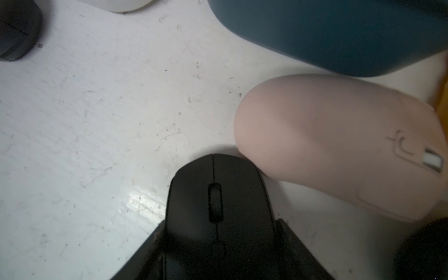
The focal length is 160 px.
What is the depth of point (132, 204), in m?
0.10
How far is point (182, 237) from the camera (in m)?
0.07
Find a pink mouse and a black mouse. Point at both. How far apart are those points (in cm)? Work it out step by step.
Pink mouse: pixel (339, 135), depth ~ 6.6 cm
Black mouse: pixel (221, 240), depth ~ 7.2 cm
Gap across the image ~ 6.7 cm
Depth gap = 7.2 - 6.6 = 0.6 cm
Total distance = sqrt(gap across the image**2 + depth gap**2) = sqrt(6.7**2 + 0.6**2) = 6.7 cm
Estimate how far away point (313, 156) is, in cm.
7.0
